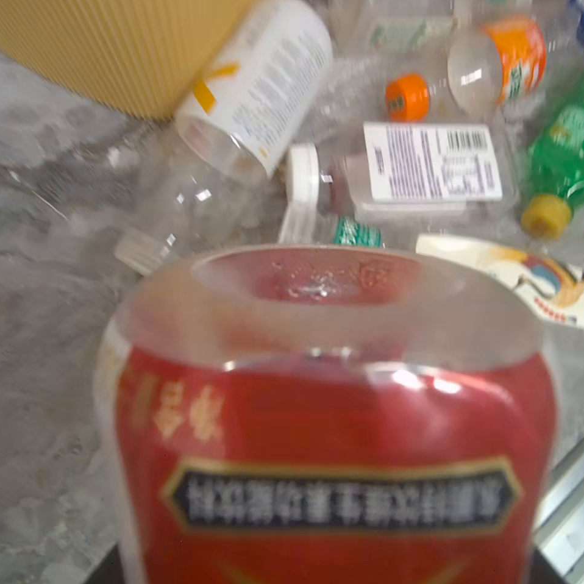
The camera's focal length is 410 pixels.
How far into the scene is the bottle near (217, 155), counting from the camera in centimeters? Judging by eye, the bottle near (217, 155) is 24.1 cm from the camera.
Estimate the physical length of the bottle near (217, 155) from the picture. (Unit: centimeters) The real-world length of the bottle near (217, 155) comes to approximately 19.0 cm.
